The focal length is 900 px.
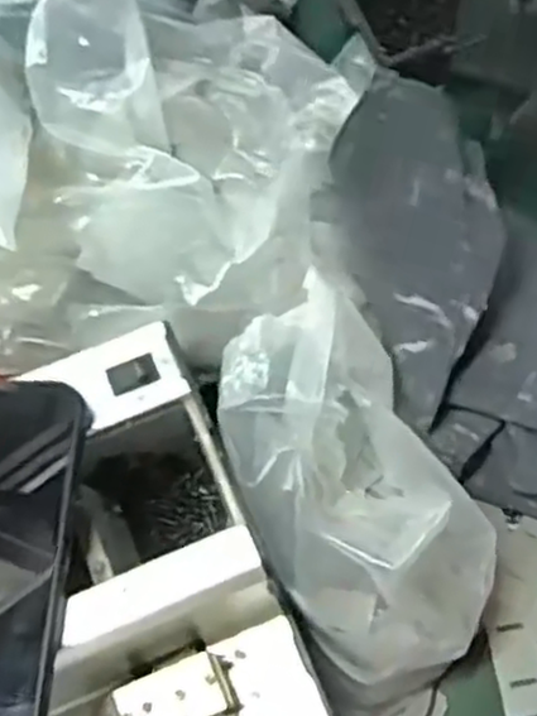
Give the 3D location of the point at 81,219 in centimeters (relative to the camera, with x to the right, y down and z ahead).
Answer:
(-8.9, -6.5, 45.5)

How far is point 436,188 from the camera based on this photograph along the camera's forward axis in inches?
19.00

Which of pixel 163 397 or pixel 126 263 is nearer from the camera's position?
pixel 163 397

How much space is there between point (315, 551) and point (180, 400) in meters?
0.09

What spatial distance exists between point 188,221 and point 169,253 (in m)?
0.02

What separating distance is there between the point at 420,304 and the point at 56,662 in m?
0.24

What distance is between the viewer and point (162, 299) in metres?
0.43

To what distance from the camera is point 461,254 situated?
0.47 metres

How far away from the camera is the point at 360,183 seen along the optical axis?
1.612 feet

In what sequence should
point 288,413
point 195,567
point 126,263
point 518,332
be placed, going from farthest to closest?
point 518,332 → point 126,263 → point 288,413 → point 195,567

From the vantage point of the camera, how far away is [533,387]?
470mm

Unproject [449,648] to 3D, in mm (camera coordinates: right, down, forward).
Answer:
(85, 137, 405)

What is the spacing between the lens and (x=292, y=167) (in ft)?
1.57

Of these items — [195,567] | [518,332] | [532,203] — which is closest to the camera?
[195,567]

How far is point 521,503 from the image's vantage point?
1.575ft

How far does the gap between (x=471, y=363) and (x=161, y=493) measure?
180 mm

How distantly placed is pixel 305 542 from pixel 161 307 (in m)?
0.13

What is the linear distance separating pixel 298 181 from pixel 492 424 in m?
0.16

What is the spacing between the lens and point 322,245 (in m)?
0.46

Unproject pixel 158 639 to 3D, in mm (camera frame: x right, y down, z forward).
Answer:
(-49, 125, 391)

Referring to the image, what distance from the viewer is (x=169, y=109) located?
51.5 cm

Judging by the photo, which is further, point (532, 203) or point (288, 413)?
point (532, 203)

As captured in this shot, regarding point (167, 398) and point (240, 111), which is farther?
point (240, 111)
